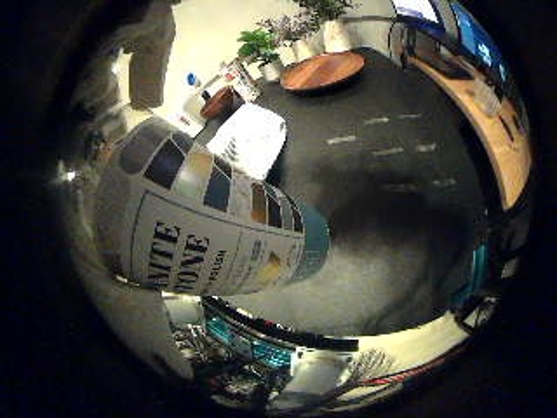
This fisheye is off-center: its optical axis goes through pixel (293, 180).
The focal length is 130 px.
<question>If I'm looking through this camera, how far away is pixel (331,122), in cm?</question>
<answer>25.3</answer>
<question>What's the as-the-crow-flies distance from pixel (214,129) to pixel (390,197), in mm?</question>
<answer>634</answer>
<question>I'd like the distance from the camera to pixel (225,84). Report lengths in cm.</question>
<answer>65.1</answer>
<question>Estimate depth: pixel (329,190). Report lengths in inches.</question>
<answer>7.7</answer>
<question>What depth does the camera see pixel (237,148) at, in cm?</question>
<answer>22.4</answer>
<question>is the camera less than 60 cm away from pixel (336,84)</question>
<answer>Yes</answer>
